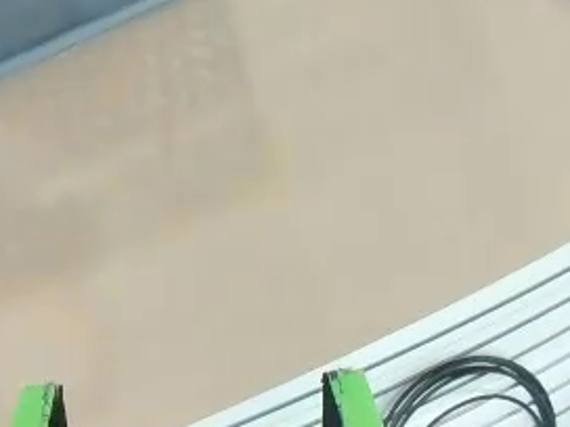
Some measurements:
Relative to the camera, the spot at [487, 3] sits at a depth of 47.9 centimetres.
From where the picture was taken, the spot at [493, 42] is about 48.5 centimetres away.
The distance from the camera to the spot at [418, 57] is 47.6 centimetres.
